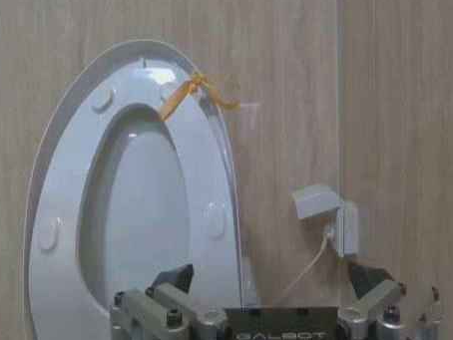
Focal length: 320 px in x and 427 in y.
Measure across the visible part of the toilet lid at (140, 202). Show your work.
True size ≈ 36.6 cm
Opposite edges: (26, 211), (234, 195)
Apparent size = √((234 - 26)² + (211 - 195)²) = 209 px
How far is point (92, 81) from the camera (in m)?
0.62
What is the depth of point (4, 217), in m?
0.89
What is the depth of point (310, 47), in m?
0.92
